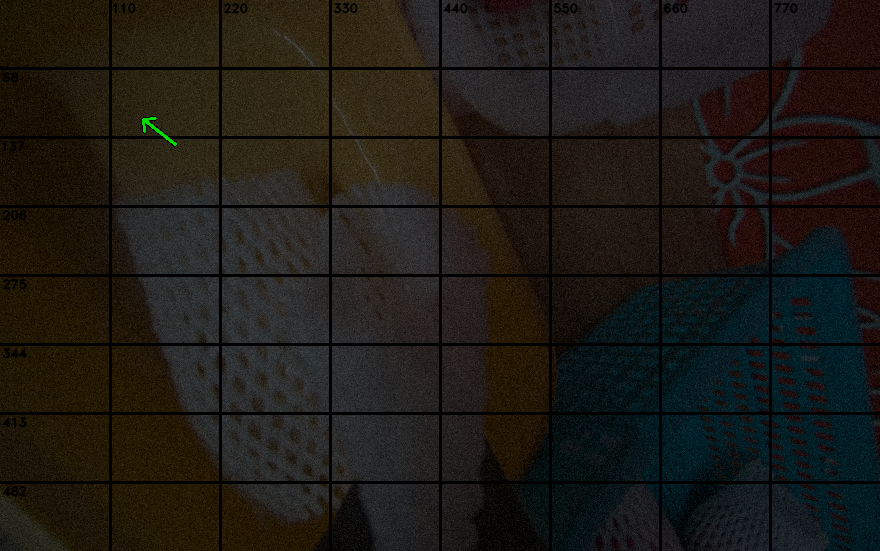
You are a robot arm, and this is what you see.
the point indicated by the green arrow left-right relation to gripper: left
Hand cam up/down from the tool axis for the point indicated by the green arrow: up
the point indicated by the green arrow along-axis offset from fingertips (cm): 8.0
